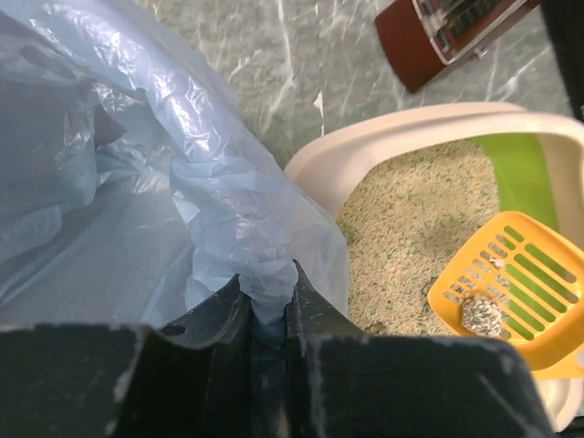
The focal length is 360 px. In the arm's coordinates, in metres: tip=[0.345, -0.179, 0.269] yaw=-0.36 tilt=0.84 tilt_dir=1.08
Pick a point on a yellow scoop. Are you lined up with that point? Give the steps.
Yellow scoop: pixel (516, 260)
Where the gripper would land if lowered vertically: (276, 263)
Gap right in the picture ≈ 0.194 m
Gap up in the picture ≈ -0.016 m
Picture right, in the arm's axes = (cos(yaw), sin(yaw)) = (cos(-0.36), sin(-0.36)) = (0.936, -0.352)
Picture up, in the arm's axes = (-sin(yaw), cos(yaw)) = (0.352, 0.936)
Move = gap right × picture right + gap up × picture up = 0.194 × (0.936, -0.352) + (-0.016) × (0.352, 0.936) = (0.176, -0.083) m
Goal = tip + move = (0.345, -0.179) + (0.176, -0.083) = (0.521, -0.262) m
Distance to move = √(0.176² + (-0.083)²) = 0.195 m
Lined up (within 0.02 m)? 0.195 ≥ 0.02, so no
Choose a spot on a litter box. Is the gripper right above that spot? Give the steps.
Litter box: pixel (534, 150)
Where the gripper would land if lowered vertically: (276, 263)
Gap right in the picture ≈ 0.274 m
Gap up in the picture ≈ 0.082 m
Picture right, in the arm's axes = (cos(yaw), sin(yaw)) = (cos(-0.36), sin(-0.36)) = (0.936, -0.352)
Picture up, in the arm's axes = (-sin(yaw), cos(yaw)) = (0.352, 0.936)
Move = gap right × picture right + gap up × picture up = 0.274 × (0.936, -0.352) + 0.082 × (0.352, 0.936) = (0.285, -0.020) m
Goal = tip + move = (0.345, -0.179) + (0.285, -0.020) = (0.630, -0.199) m
Distance to move = √(0.285² + (-0.020)²) = 0.286 m
Lined up (within 0.02 m)? 0.286 ≥ 0.02, so no
